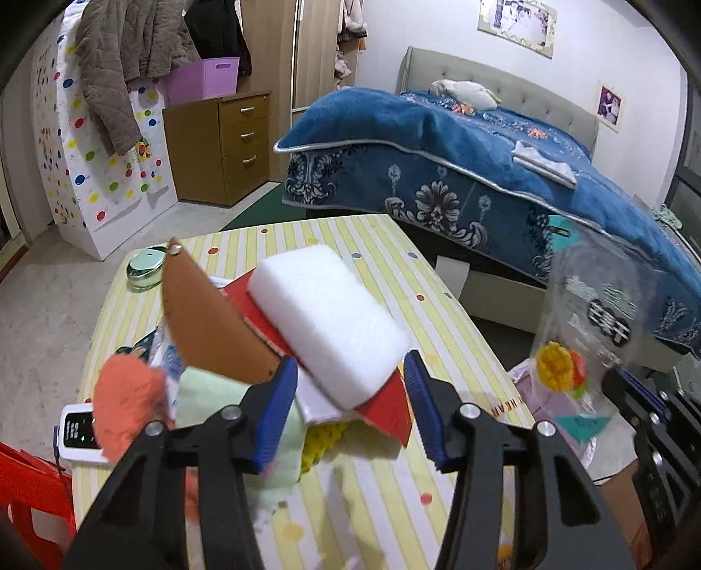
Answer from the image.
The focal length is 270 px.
How far off is the yellow striped cloth near (363, 509) from whoever took this picture?
=> 147mm.
How long would the white foam block near (349, 343) be if I held it up to a ruler?
=> 100mm.
Let me check the distance from the green cloth near (205, 393) to the yellow striped cloth near (363, 509).
=> 133mm.
How far does the camera sit from the green cloth near (205, 393)?
=> 130mm.
Depth to the white foam block near (349, 343), please.
=> 149mm.
